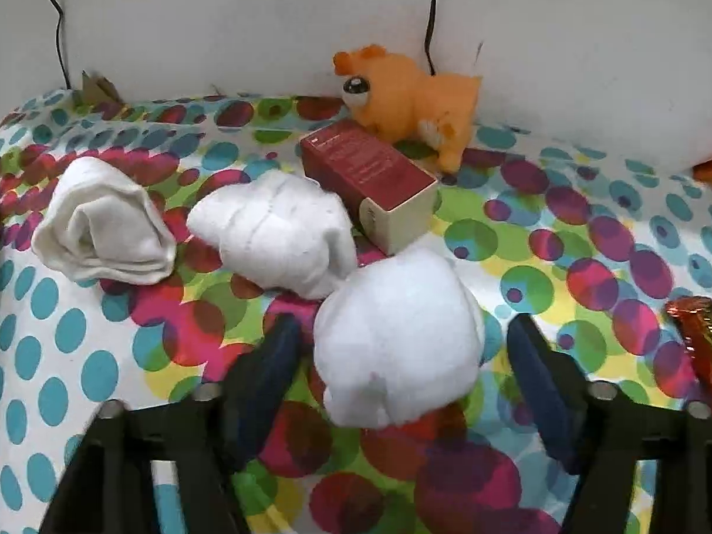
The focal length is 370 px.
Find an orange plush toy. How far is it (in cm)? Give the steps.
Location: (391, 95)
Edges: (342, 87), (472, 127)
Size in the image = sqrt((472 - 342)^2 + (127 - 87)^2) = 136 px
Real size: about 6.5 cm
Depth = focal length * real size / size in the image = 370 * 6.5 / 136 = 17.7 cm
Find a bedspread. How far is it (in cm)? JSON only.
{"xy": [580, 238], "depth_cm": 16.5}
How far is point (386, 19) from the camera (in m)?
0.181
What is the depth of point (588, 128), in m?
0.208
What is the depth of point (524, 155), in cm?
20.4
